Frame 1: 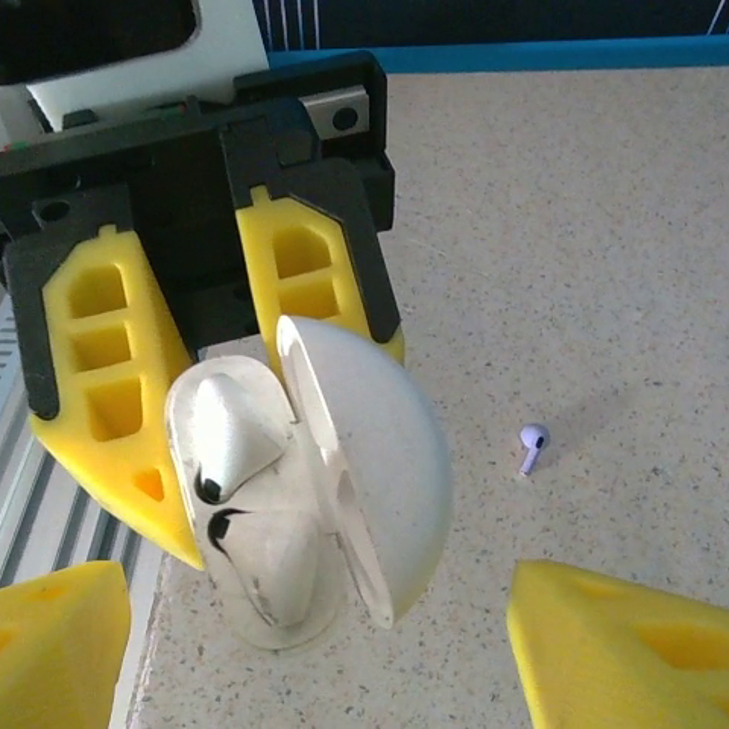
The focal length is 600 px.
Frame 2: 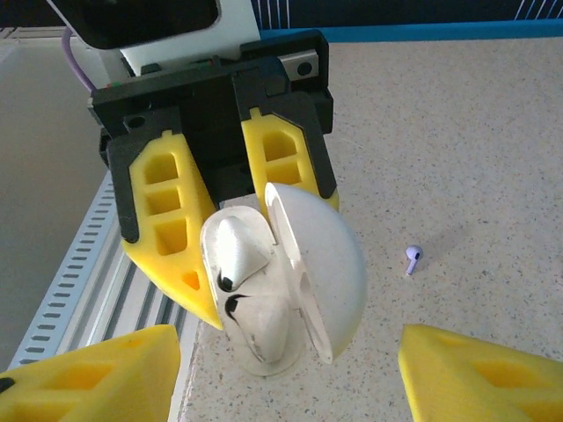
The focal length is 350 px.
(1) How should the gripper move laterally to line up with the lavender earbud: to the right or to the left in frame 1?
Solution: right
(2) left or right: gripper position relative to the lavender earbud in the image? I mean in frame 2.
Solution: left
